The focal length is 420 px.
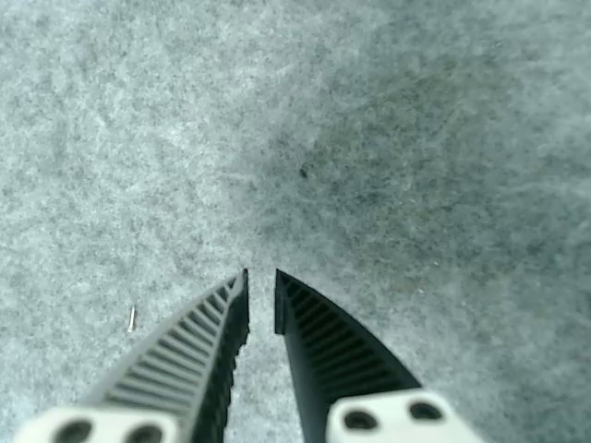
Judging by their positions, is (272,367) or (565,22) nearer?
(565,22)

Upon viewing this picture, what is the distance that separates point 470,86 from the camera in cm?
11.1

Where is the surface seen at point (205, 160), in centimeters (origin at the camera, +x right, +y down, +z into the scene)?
(-2.4, -1.7, 12.7)

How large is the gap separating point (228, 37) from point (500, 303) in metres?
0.107

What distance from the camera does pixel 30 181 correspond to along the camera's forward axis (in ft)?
0.461

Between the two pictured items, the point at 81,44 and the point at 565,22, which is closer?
the point at 565,22

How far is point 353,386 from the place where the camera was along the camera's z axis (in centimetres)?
8.3

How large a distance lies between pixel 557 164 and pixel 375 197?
0.047 metres

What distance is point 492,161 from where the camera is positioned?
0.369 feet

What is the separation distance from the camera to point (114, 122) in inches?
5.16

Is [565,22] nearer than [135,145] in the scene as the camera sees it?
Yes

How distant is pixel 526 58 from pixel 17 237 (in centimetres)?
16.5

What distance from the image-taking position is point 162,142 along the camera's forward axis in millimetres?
129

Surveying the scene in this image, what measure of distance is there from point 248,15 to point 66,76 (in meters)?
0.061

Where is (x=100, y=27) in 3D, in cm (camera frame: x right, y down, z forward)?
(-5.6, -5.8, 12.8)

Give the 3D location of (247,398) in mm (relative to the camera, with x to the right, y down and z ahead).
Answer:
(-12, 57, 134)

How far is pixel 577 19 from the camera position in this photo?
10.4cm

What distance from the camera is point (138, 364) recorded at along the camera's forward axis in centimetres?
8.5

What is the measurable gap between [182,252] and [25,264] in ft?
0.193

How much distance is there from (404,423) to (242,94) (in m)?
0.093

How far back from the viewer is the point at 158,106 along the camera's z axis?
127mm
